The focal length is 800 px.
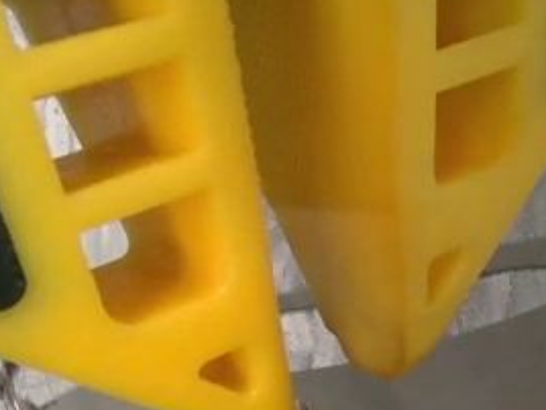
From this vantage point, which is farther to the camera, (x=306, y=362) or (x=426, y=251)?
(x=306, y=362)

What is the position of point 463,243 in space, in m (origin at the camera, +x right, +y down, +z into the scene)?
(0.020, 0.004, 0.081)

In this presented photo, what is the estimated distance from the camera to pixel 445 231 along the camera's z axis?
7.9 cm

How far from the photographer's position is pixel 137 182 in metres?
0.061

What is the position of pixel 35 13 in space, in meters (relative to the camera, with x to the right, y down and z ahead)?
(-0.022, -0.017, 0.075)

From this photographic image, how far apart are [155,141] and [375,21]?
2.2cm

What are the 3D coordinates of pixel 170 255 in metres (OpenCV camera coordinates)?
(-0.009, 0.005, 0.073)

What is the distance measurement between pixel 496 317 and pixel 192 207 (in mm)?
398

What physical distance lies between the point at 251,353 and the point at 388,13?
3.3 cm

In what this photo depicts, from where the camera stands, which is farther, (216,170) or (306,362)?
(306,362)

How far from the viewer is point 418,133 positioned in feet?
0.241

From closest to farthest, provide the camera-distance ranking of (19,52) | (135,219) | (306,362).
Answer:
(19,52)
(135,219)
(306,362)

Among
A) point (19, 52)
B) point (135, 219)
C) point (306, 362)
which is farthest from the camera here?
point (306, 362)

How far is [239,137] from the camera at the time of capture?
6.4 cm

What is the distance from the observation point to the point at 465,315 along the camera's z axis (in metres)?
0.428

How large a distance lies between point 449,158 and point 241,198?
0.026 m

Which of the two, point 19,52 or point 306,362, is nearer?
point 19,52

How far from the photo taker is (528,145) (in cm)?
8.1

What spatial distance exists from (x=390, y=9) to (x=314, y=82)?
1.6 centimetres

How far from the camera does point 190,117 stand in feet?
0.204

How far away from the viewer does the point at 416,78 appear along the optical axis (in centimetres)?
7.1

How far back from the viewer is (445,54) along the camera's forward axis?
72 millimetres
